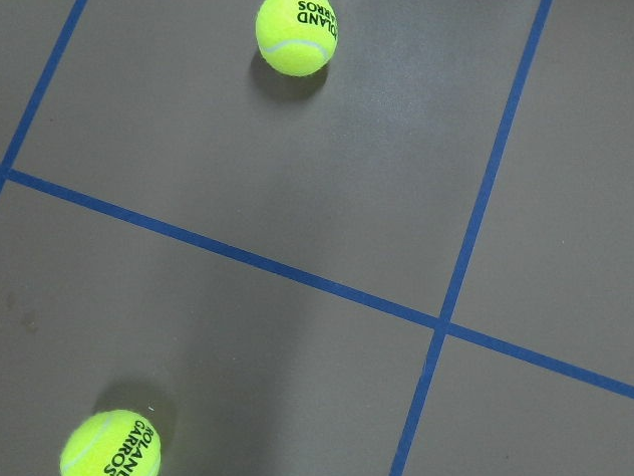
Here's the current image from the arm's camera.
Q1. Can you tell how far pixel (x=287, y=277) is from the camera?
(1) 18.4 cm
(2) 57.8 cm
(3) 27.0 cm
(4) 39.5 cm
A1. (4)

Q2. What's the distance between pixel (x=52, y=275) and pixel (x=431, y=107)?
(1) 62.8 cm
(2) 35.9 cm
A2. (2)

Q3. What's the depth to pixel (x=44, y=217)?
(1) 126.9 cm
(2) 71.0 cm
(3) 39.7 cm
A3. (3)

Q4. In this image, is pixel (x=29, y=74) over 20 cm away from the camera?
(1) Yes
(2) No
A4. (1)

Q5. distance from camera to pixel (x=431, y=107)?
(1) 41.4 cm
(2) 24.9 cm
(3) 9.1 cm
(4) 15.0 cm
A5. (1)

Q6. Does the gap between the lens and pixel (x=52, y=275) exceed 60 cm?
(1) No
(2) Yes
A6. (1)

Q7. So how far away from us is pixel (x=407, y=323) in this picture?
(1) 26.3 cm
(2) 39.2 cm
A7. (2)

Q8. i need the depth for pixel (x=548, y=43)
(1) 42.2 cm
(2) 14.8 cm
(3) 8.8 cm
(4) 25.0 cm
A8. (1)

